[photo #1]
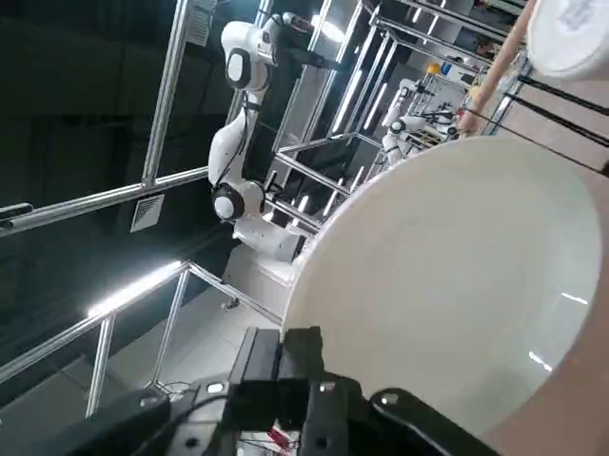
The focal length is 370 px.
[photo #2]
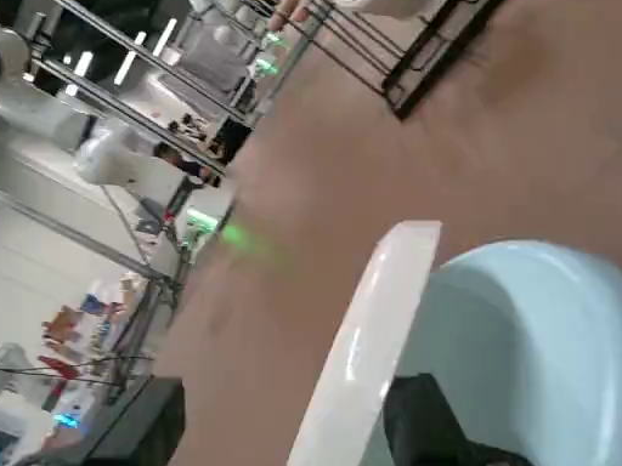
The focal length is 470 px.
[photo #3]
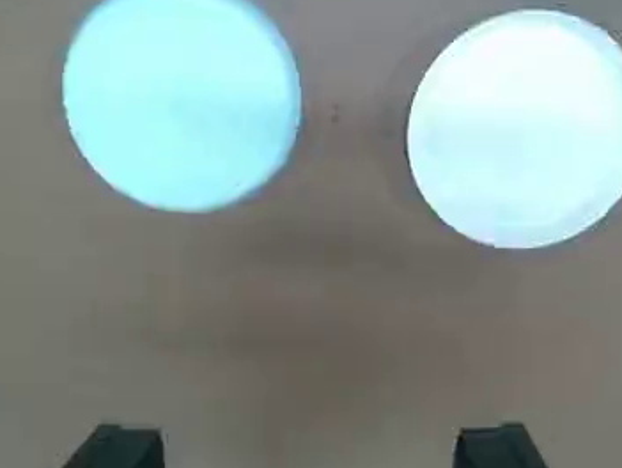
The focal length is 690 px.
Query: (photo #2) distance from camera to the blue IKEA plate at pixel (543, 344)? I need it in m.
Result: 0.2
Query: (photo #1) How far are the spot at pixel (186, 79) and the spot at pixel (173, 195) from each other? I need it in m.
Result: 1.6
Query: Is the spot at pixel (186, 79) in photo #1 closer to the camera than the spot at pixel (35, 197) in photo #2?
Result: yes
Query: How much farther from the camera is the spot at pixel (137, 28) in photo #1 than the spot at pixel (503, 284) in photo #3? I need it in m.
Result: 2.3
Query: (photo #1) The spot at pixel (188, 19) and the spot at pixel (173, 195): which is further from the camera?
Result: spot at pixel (173, 195)
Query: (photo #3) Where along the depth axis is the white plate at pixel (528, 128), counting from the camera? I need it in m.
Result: 0.5
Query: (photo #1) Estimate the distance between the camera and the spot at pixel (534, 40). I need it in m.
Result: 0.3
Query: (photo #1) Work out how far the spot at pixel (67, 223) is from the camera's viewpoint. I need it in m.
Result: 3.3
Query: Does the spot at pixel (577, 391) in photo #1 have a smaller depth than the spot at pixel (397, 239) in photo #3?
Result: yes
